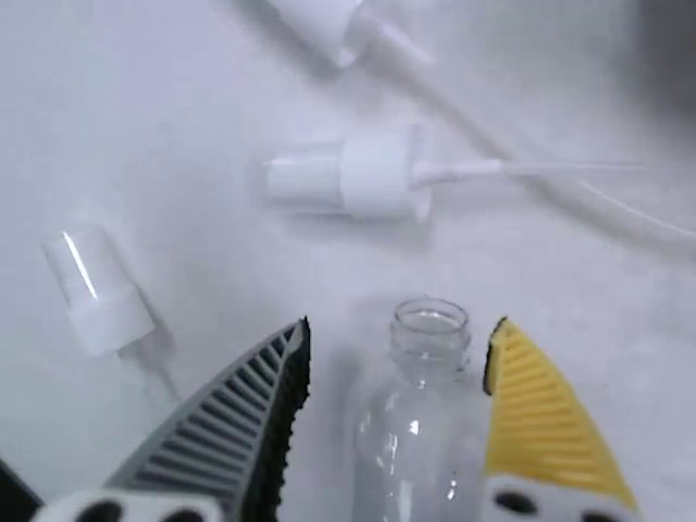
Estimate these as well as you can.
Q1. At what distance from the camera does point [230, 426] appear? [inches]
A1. 3.7 in

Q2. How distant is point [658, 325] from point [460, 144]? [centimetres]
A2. 6.9 cm

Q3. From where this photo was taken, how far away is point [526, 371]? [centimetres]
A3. 10.5 cm

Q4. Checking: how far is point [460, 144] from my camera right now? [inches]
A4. 5.0 in

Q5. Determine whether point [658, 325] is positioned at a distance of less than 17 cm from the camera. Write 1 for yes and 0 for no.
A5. 1

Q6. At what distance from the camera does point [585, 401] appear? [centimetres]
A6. 13.9 cm

